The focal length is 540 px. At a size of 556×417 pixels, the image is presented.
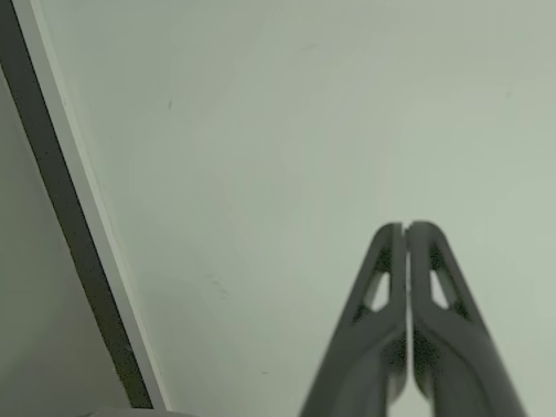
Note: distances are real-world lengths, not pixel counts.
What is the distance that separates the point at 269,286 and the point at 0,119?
1.334 feet

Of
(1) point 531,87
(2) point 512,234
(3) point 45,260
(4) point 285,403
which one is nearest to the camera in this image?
(1) point 531,87

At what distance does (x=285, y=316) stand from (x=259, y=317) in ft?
0.135

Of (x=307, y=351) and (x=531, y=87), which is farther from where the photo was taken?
(x=307, y=351)

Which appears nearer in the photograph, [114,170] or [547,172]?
[547,172]

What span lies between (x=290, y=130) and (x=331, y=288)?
0.257 meters

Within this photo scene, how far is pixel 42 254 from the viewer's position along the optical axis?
81.5 cm

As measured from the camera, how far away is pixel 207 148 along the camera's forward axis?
2.380ft

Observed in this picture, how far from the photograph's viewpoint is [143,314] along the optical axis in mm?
916

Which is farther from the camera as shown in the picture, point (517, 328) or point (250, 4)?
point (517, 328)

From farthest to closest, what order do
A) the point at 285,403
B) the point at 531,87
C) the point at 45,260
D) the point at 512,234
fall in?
the point at 285,403 → the point at 45,260 → the point at 512,234 → the point at 531,87

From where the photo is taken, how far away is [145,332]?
0.938m

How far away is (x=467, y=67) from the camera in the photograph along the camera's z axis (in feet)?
1.936

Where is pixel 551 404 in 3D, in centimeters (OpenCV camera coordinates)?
(46.0, 33.7, 84.7)

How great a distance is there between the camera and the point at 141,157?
75.5 cm

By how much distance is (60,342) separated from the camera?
854mm

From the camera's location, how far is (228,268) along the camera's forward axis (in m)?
0.829

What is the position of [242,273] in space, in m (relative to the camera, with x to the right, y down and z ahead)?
(-0.049, 0.095, 0.829)

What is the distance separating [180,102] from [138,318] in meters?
0.392

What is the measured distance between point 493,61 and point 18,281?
25.94 inches

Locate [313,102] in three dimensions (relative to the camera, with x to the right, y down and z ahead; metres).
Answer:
(0.045, -0.130, 0.657)

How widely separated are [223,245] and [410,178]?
29.0 centimetres

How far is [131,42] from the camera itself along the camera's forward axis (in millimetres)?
670
